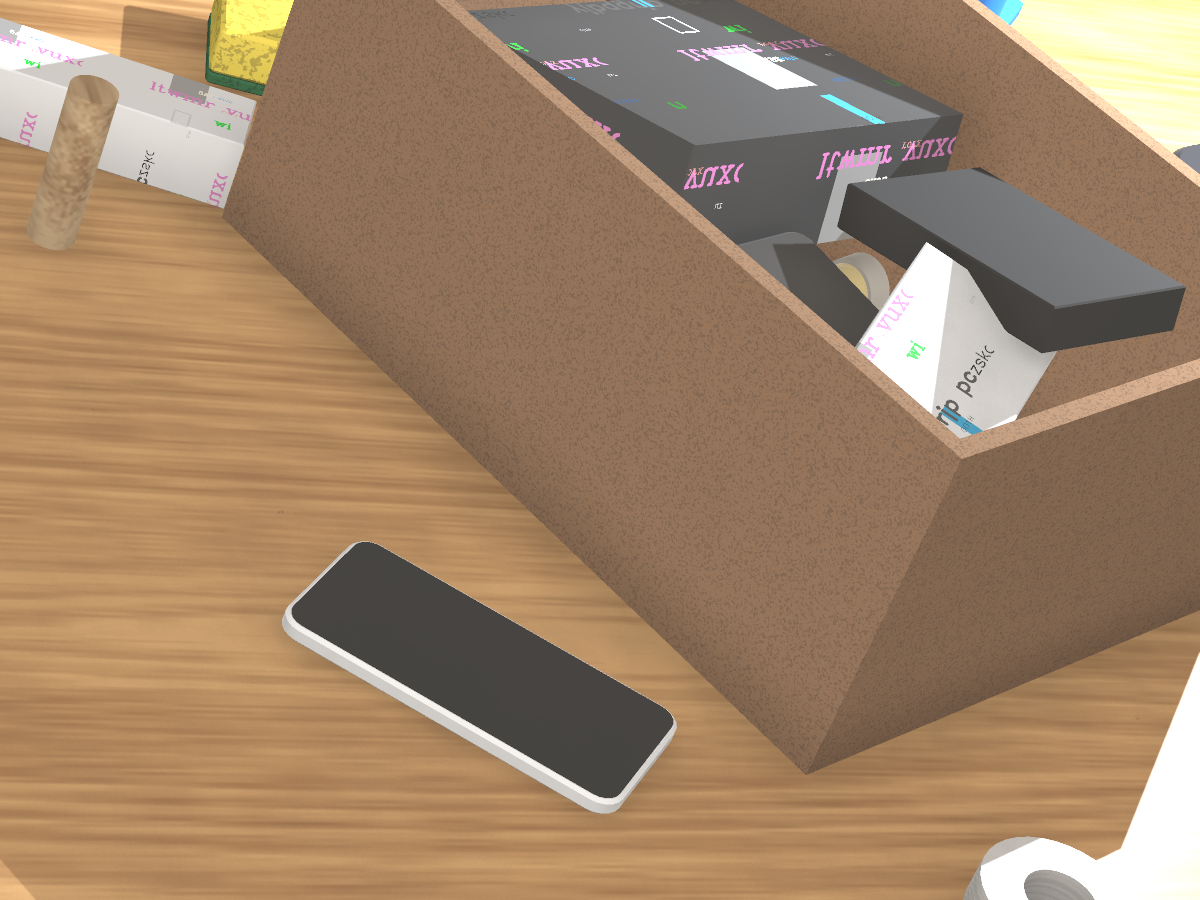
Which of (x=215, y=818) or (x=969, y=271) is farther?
(x=969, y=271)

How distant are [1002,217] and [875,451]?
0.775ft

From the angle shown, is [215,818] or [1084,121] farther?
[1084,121]

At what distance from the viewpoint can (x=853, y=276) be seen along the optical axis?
66.48 inches

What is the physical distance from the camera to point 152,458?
5.010ft

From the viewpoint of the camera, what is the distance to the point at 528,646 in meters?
1.497

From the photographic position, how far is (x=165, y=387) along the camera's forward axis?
1.570 meters

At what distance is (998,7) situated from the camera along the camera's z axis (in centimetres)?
204.3

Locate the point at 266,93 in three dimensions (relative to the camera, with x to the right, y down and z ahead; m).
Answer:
(-0.151, -0.161, 1.649)

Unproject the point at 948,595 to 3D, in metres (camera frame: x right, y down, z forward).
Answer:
(0.142, 0.059, 1.487)

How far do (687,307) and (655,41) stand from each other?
9.69 inches

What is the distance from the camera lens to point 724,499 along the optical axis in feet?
4.934

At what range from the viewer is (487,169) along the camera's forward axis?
1.560 m

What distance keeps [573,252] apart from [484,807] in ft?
0.826

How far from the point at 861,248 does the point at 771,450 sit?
34.8 cm

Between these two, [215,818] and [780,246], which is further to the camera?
[780,246]

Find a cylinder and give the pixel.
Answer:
(72,162)

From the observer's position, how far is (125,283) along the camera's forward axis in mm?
1621
